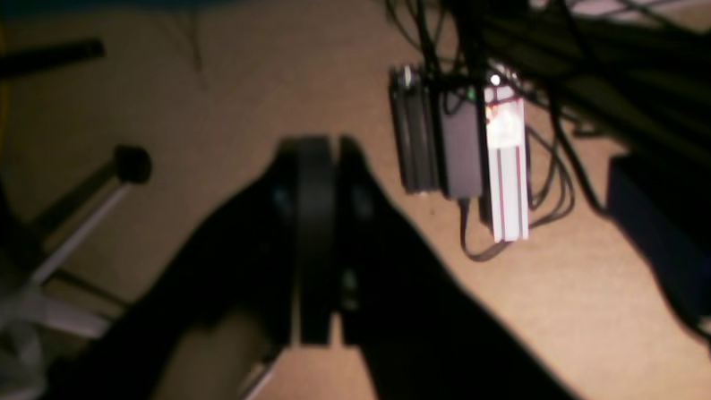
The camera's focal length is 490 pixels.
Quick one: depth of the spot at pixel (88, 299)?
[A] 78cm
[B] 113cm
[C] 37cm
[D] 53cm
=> [B]
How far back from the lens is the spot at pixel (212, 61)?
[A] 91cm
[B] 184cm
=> [A]
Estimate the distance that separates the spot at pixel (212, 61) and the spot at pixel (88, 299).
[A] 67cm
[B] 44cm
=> [A]
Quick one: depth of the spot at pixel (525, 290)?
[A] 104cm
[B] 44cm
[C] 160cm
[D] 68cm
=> [A]
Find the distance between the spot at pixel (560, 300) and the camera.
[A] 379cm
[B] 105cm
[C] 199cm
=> [B]
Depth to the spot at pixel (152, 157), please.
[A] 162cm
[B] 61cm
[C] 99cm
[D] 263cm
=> [C]
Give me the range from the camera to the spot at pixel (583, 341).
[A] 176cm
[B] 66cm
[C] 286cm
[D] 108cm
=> [D]
